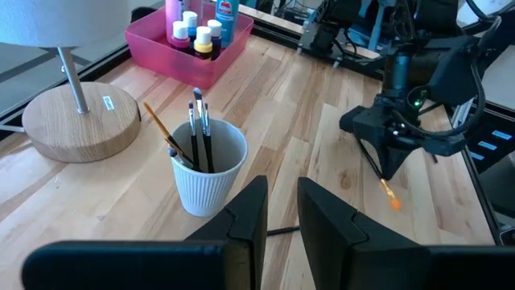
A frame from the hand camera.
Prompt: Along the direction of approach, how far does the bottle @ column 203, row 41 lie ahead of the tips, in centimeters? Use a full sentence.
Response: In the pointing direction, the distance still to close between the jaws and the bottle @ column 203, row 41 is 41.7 cm.

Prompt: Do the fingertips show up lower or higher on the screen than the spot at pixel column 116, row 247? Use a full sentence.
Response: In the photo, the fingertips appear higher than the spot at pixel column 116, row 247.

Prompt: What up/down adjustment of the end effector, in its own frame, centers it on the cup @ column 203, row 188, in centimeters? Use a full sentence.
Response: The up/down move of the end effector in its own frame that lines it up with the cup @ column 203, row 188 is 7.6 cm down.

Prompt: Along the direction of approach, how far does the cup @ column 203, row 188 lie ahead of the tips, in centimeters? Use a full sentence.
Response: In the pointing direction, the distance still to close between the jaws and the cup @ column 203, row 188 is 14.3 cm.

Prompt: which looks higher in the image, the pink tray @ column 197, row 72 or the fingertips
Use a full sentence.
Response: The pink tray @ column 197, row 72 is higher in the image.

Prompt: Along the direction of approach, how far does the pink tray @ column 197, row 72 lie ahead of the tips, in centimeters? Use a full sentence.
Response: In the pointing direction, the distance still to close between the jaws and the pink tray @ column 197, row 72 is 40.8 cm.

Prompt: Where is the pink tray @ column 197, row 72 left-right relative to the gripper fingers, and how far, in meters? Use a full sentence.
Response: Relative to the jaws, the side-to-side position of the pink tray @ column 197, row 72 is 0.127 m left.

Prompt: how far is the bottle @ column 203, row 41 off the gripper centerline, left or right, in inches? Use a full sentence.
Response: Compared with the fingertips, the bottle @ column 203, row 41 sits off to the side by 4.5 in left.

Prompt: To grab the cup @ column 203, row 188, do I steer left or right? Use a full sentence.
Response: The cup @ column 203, row 188 is positioned to the gripper's left.

